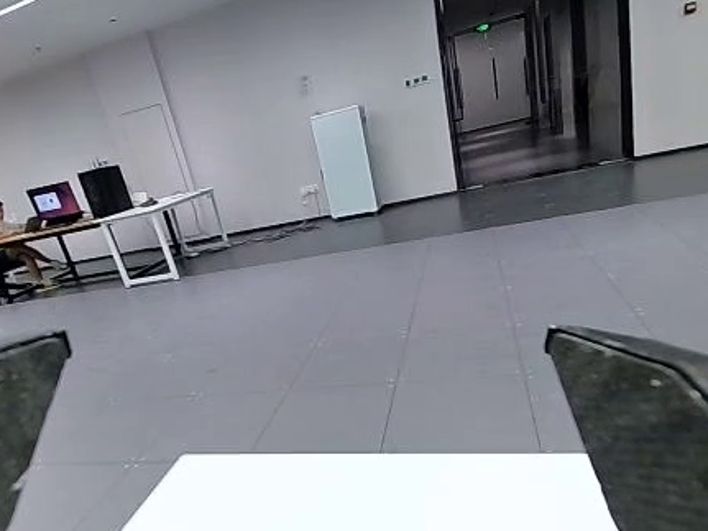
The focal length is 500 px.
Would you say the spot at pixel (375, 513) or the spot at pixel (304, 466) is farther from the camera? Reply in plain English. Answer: Farther: the spot at pixel (304, 466)
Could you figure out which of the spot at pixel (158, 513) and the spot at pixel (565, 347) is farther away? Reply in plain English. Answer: That's the spot at pixel (158, 513).
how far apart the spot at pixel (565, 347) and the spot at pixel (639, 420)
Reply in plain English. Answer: Approximately 2.1 centimeters.
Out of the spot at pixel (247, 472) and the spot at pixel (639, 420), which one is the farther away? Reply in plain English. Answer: the spot at pixel (247, 472)
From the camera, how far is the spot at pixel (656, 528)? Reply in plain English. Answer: It's about 6.8 centimeters away.
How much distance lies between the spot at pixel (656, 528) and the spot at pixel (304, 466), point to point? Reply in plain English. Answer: Looks like 44.1 centimeters.
